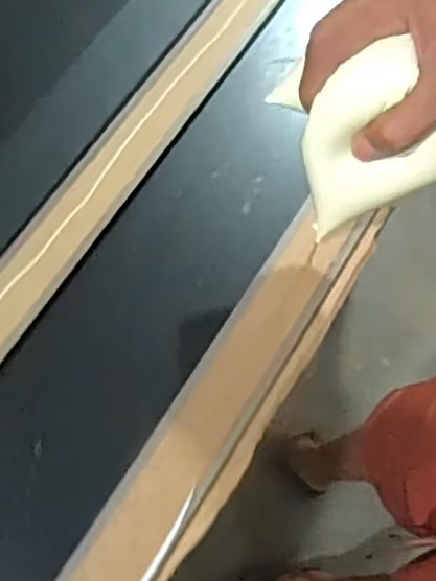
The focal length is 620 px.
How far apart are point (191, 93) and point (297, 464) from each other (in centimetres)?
86.5

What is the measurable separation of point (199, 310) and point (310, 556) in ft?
3.057

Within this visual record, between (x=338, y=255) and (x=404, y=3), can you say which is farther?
(x=338, y=255)

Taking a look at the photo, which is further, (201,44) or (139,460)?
(201,44)

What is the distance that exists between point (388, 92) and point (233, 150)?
0.158 metres

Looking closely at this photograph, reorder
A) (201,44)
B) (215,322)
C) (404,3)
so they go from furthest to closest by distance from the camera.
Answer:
1. (201,44)
2. (215,322)
3. (404,3)

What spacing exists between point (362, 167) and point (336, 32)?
72 mm

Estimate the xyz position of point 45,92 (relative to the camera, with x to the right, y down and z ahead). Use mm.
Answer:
(-130, -144, 471)

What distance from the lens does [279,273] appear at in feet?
1.453

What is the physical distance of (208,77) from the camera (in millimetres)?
508

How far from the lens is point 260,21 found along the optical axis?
54.1cm

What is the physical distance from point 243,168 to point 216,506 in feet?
0.812

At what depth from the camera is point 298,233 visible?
17.86 inches

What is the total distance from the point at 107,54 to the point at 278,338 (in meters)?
0.252

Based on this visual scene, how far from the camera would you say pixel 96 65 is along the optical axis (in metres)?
0.486

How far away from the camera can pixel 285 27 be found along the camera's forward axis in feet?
1.791

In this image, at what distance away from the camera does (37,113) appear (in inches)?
18.25

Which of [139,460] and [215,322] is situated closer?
[139,460]

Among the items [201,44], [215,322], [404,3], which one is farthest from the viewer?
[201,44]

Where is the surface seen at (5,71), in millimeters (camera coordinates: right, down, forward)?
(-161, -162, 476)

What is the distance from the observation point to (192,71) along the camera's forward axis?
504mm

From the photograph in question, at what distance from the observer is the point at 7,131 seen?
45.2 centimetres

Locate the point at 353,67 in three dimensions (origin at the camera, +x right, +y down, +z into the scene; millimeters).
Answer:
(67, -111, 351)
